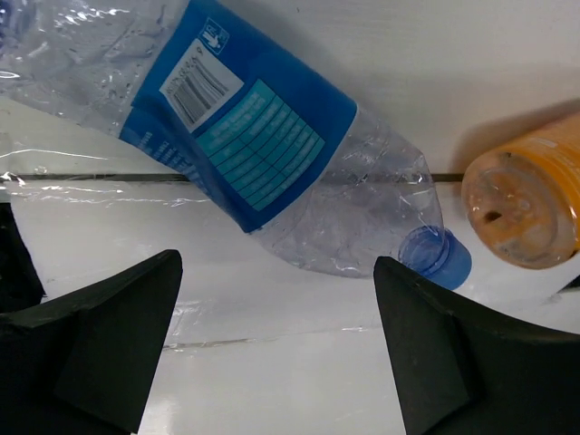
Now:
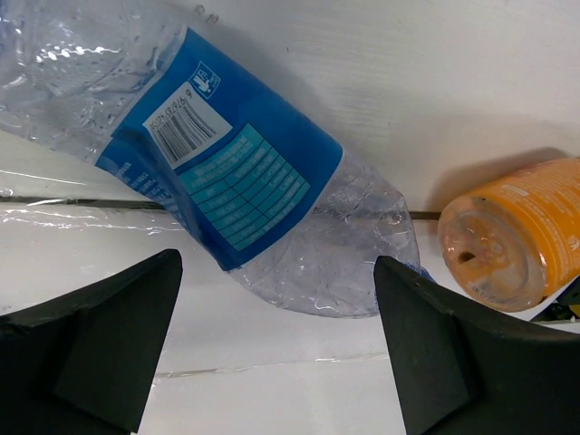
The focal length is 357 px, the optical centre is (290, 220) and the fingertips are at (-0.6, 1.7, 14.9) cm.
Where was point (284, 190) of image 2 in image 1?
[299, 146]
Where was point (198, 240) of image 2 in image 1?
[221, 205]
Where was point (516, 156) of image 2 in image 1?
[542, 109]
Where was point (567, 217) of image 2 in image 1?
out of view
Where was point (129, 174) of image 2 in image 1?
[150, 144]
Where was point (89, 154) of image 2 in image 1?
[112, 127]
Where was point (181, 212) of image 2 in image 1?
[202, 178]
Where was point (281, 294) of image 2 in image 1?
[303, 256]
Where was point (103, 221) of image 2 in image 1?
[131, 195]
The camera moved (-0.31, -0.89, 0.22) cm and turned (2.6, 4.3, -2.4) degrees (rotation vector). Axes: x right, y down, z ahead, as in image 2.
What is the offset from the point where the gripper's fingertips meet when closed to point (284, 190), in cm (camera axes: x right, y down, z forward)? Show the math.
Match in image 1: (299, 146)
Lens distortion: small
Corrected for the turn = (299, 146) rotated by (-2.6, -4.3, 2.4) degrees = (275, 163)
Disparity in y = 163 - 190 = -27 px
Pixels from centre = 163 - 220 = -57 px
Depth = (focal length * move down - pixels from centre * move ahead) / disparity = (357 * (-0.89) - (-57) * 0.22) / (-27) = (-317.73 - (-12.54)) / (-27) = -305.19 / (-27) = 11.3 cm
Right of the camera = (x - centre x) * depth / focal length = (284 - 290) * 11.3 / 357 = -0.2 cm
Down from the camera = (y - centre y) * depth / focal length = (190 - 220) * 11.3 / 357 = -0.9 cm
From the fingertips = (right, down, depth) - fingertips = (-0.2, -0.9, 11.3) - (-0.6, 1.7, 14.9) = (0.4, -2.6, -3.6) cm
Between the fingers? no
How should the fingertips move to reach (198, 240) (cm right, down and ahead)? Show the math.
Match in image 1: (221, 205)
Lens distortion: small
Corrected for the turn = (221, 205) rotated by (-2.6, -4.3, 2.4) degrees = (193, 218)
Disparity in y = 218 - 240 = -22 px
Pixels from centre = 218 - 220 = -2 px
Depth = (focal length * move down - pixels from centre * move ahead) / disparity = (357 * (-0.89) - (-2) * 0.22) / (-22) = (-317.73 - (-0.44)) / (-22) = -317.29 / (-22) = 14.4 cm
Right of the camera = (x - centre x) * depth / focal length = (198 - 290) * 14.4 / 357 = -3.7 cm
Down from the camera = (y - centre y) * depth / focal length = (240 - 220) * 14.4 / 357 = 0.8 cm
From the fingertips = (right, down, depth) - fingertips = (-3.7, 0.8, 14.4) - (-0.6, 1.7, 14.9) = (-3.1, -0.9, -0.5) cm
Between the fingers? maybe
